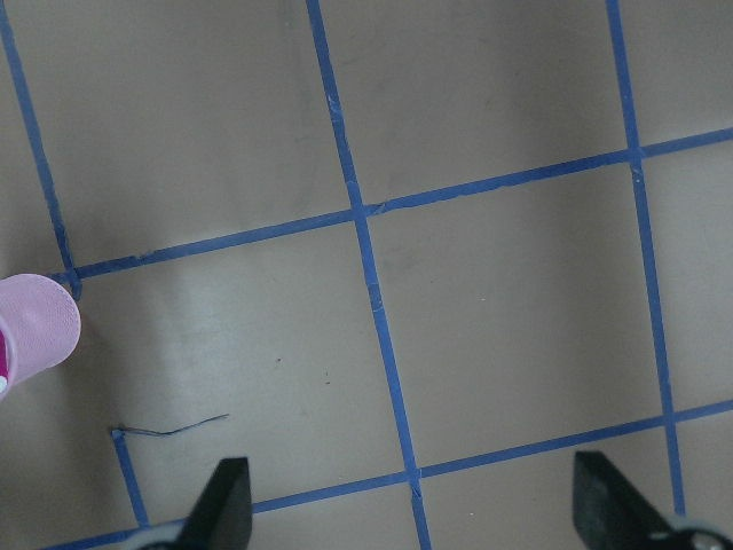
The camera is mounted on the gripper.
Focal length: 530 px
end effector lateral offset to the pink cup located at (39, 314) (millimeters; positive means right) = -259
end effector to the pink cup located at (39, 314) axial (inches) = 9.4
